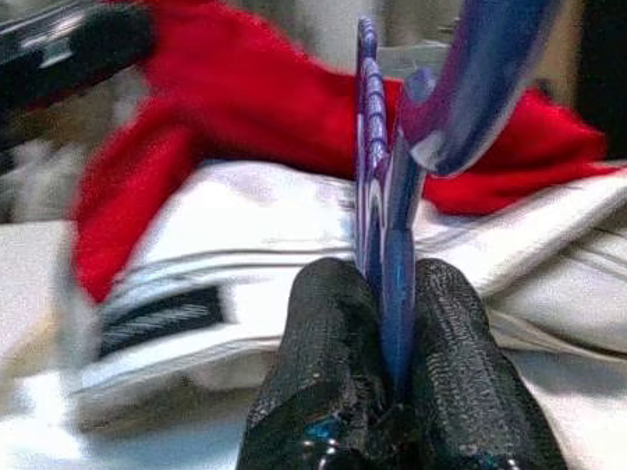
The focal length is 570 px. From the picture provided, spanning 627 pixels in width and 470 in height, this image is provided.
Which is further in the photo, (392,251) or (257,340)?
(257,340)

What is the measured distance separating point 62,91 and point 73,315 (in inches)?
4.46

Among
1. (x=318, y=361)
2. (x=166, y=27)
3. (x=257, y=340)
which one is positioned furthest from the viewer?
(x=166, y=27)

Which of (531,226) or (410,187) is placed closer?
(410,187)

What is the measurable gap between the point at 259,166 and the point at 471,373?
0.191m

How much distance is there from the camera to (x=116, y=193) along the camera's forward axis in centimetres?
26.6

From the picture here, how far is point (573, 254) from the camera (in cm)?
23.5

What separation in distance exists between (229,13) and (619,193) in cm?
17.7

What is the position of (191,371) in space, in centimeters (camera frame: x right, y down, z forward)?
(-4.1, 4.6, 19.1)

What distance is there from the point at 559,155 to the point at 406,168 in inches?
7.89

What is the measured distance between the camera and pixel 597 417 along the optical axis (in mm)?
246

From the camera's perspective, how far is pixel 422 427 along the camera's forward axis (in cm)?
6.2

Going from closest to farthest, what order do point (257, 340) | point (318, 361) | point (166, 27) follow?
point (318, 361) → point (257, 340) → point (166, 27)

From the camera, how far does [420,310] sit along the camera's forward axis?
78 mm

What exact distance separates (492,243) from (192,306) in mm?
122

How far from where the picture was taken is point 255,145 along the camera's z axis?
0.815ft

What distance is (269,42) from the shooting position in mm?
244

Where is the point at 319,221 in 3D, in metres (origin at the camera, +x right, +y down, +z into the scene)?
(0.002, -0.005, 0.230)

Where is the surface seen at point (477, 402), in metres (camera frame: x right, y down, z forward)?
(0.018, 0.018, 0.061)

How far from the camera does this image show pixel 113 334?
0.646 ft

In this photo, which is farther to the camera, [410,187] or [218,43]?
[218,43]

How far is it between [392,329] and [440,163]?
0.025 meters

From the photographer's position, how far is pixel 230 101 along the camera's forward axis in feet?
0.792
